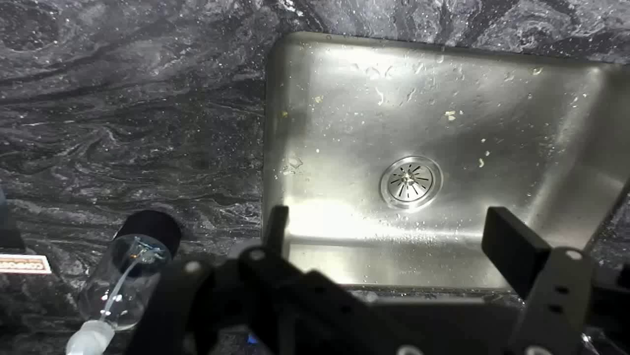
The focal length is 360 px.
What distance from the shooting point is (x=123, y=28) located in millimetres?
365

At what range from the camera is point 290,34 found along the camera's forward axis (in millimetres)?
384

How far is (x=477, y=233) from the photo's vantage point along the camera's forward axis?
591mm

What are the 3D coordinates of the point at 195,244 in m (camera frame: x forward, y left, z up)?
(0.518, 0.176, -0.094)

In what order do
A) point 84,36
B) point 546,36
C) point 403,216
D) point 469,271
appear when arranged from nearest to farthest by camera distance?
point 84,36 < point 546,36 < point 403,216 < point 469,271

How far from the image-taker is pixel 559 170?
533 millimetres

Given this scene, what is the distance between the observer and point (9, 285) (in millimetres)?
530

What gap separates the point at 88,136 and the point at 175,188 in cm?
11.3

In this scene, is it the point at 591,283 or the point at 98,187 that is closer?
the point at 591,283

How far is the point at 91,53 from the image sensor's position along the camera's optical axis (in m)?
0.375

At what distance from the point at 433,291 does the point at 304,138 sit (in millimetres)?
358

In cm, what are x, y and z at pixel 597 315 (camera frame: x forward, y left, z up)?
(11.4, -8.8, -4.3)

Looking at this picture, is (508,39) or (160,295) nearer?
(160,295)

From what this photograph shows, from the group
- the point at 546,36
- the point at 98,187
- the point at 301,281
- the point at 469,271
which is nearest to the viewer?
the point at 301,281

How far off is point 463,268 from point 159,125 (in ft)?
1.718

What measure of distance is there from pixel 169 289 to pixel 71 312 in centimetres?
61.3

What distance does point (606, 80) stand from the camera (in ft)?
1.466

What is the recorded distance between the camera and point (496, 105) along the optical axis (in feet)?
1.540

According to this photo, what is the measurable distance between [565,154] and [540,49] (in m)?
0.189

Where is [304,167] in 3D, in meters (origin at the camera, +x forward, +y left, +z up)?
(0.506, 0.018, 0.016)

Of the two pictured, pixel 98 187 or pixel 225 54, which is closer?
pixel 225 54

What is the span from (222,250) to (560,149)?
20.00 inches

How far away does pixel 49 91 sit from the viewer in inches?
15.48
